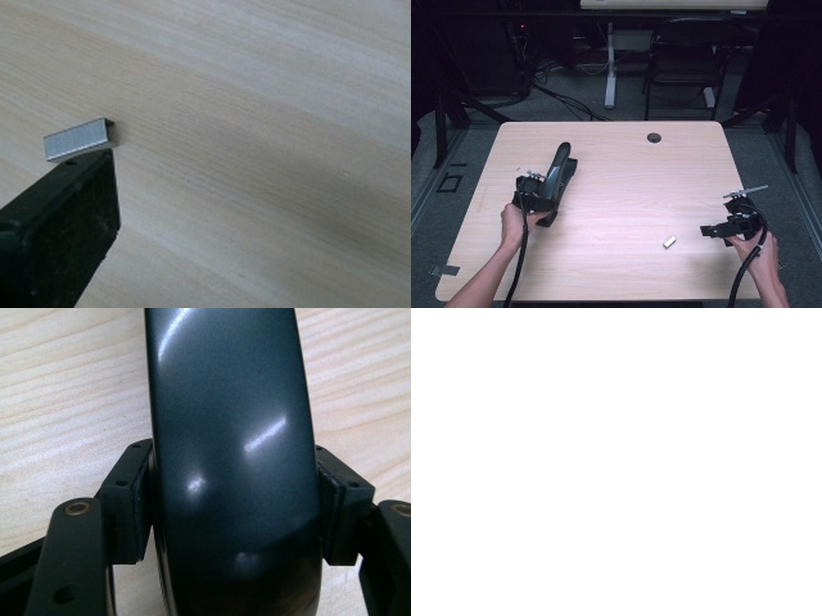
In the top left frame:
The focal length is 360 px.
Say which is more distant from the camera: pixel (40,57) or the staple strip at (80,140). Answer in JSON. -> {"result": "pixel (40,57)"}
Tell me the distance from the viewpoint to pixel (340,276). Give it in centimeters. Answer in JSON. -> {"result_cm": 14.3}
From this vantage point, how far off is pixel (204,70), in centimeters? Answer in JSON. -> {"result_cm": 17.7}
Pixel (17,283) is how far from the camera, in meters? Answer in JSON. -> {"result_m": 0.063}
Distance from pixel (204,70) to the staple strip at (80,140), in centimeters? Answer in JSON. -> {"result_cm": 6.7}
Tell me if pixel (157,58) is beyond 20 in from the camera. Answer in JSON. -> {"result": false}
